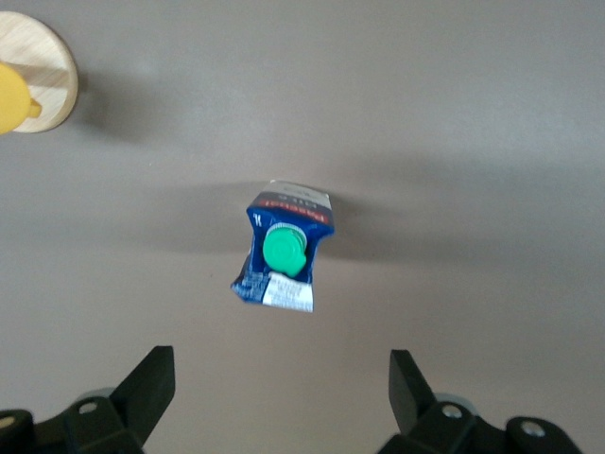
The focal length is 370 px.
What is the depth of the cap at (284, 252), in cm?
27.8
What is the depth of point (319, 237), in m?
0.282
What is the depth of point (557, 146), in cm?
44.4
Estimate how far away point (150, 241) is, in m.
0.480
